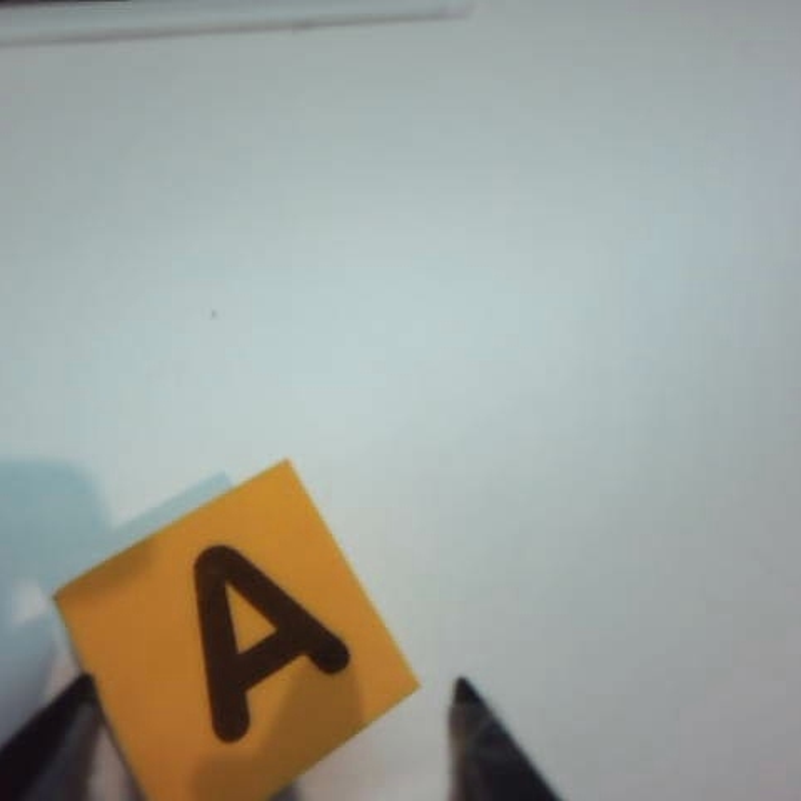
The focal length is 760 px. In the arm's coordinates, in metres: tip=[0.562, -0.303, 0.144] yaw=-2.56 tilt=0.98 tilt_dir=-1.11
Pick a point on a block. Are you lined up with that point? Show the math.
Block: pixel (232, 643)
Going straight down, the gripper lands at: (249, 724)
Error right in the image ≈ -0.004 m
Error up in the image ≈ 0.012 m
Image right, in the arm's axes = (cos(yaw), sin(yaw)) = (cos(-2.56), sin(-2.56)) = (-0.836, -0.549)
Image up, in the arm's axes = (-sin(yaw), cos(yaw)) = (0.549, -0.836)
Move = error right · image right + error up · image up = -0.004 · (-0.836, -0.549) + 0.012 · (0.549, -0.836) = (0.010, -0.008) m
Goal = tip + move = (0.562, -0.303) + (0.010, -0.008) = (0.572, -0.311) m
Distance to move = √(0.010² + (-0.008)²) = 0.013 m
Lined up (within 0.02 m)? 0.013 < 0.02, so yes
